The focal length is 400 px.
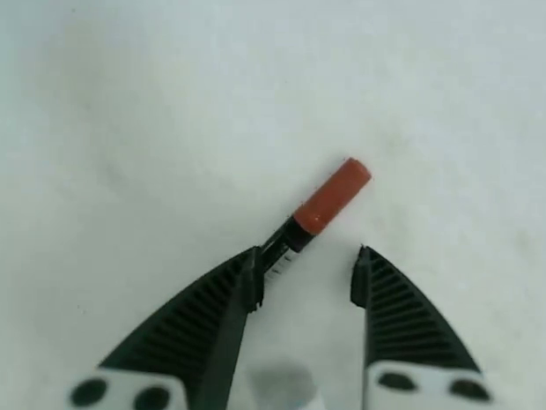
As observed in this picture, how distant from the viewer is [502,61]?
12.9cm

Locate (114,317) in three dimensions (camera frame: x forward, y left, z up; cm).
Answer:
(17.4, 6.8, -4.9)

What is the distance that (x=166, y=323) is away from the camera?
10.0cm

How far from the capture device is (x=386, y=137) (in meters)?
0.140

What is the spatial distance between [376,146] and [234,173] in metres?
0.054

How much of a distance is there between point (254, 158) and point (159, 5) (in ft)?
0.218

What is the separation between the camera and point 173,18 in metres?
0.149

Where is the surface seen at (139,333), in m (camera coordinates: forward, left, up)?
(0.096, 0.032, -0.031)

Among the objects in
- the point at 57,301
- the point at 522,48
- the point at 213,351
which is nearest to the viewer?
the point at 213,351

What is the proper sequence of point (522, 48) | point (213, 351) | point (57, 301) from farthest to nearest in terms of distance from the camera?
point (57, 301) > point (522, 48) > point (213, 351)

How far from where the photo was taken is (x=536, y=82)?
0.128m

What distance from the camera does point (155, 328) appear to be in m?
0.098

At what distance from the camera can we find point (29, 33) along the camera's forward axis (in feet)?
0.533

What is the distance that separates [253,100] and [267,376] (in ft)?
0.361

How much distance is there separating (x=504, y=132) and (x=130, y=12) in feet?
0.466

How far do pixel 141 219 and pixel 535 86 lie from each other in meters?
0.152

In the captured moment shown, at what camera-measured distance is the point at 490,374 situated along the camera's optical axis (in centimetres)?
14.4

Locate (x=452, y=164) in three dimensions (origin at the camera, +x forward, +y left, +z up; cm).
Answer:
(13.7, -6.2, 1.4)

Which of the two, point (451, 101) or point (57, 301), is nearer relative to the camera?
point (451, 101)

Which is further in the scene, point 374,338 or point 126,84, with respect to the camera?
point 126,84

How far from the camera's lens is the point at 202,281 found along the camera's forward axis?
0.117 meters

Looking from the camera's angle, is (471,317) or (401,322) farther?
(471,317)
